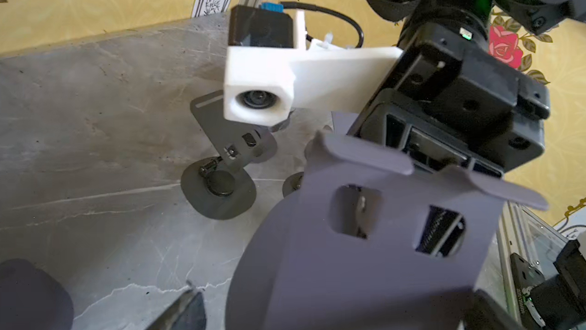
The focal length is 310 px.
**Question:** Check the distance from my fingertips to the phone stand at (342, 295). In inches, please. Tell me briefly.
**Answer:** Measured from the fingertips, the phone stand at (342, 295) is 0.5 inches away.

